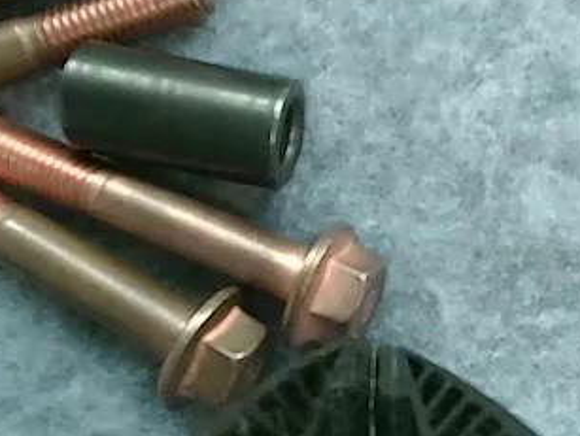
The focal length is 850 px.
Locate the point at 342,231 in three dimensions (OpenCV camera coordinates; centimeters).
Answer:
(0.8, 0.2, 13.1)

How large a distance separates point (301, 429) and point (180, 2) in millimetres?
73

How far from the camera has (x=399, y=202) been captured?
0.455 ft

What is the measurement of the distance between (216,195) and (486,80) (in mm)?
49

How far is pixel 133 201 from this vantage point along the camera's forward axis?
138 millimetres

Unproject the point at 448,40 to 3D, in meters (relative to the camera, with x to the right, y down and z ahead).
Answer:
(0.026, -0.030, 0.140)

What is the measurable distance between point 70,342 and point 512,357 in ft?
0.234

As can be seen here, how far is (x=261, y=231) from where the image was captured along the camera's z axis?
13.4 cm

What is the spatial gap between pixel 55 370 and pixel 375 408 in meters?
0.057

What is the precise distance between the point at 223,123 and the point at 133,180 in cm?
1.9

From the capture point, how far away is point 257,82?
0.432 ft

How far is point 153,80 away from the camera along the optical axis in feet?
0.437

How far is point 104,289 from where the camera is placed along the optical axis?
136mm

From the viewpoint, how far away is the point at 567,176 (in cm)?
13.4

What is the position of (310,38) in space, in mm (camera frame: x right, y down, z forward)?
(3, -30, 145)

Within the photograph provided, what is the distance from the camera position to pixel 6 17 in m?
0.157

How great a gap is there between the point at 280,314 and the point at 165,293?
18 mm

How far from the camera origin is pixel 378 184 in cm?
14.0

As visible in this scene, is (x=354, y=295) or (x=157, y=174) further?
(x=157, y=174)

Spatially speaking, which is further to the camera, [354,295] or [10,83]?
[10,83]
